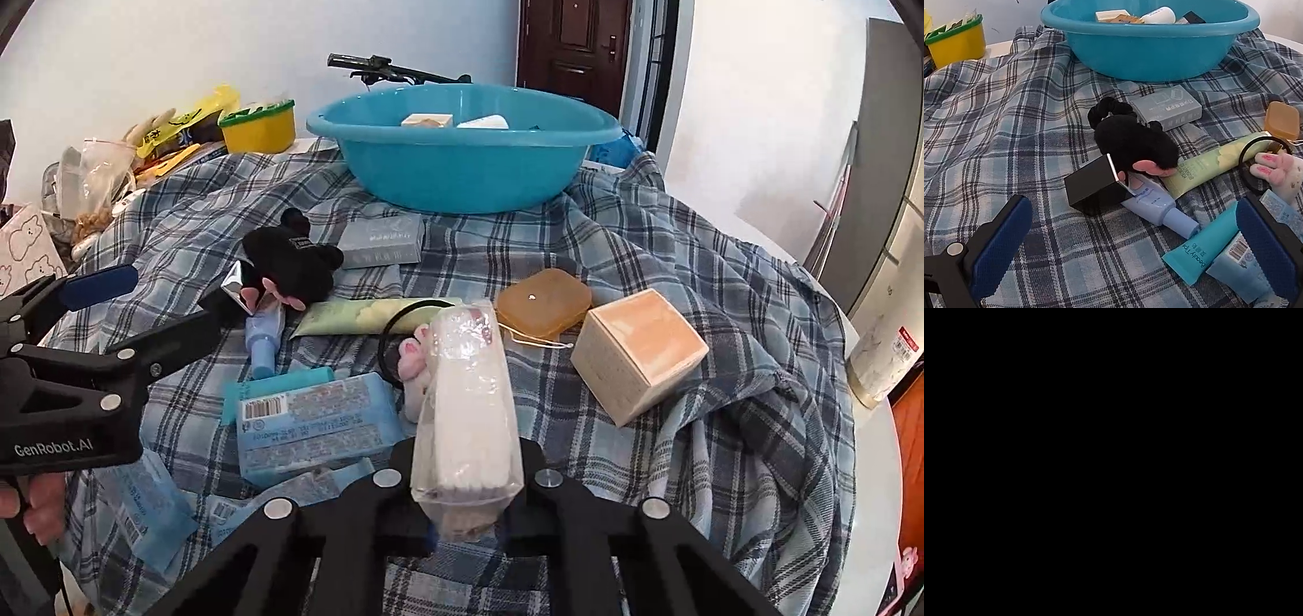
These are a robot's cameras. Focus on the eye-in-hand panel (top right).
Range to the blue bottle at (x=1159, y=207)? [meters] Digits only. 0.170
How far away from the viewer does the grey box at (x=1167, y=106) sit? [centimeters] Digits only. 24.8
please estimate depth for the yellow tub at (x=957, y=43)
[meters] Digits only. 0.400
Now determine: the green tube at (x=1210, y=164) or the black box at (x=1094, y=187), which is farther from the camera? green tube
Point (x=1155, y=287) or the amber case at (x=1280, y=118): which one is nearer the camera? point (x=1155, y=287)
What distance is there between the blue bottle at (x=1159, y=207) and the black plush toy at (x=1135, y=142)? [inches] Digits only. 2.0
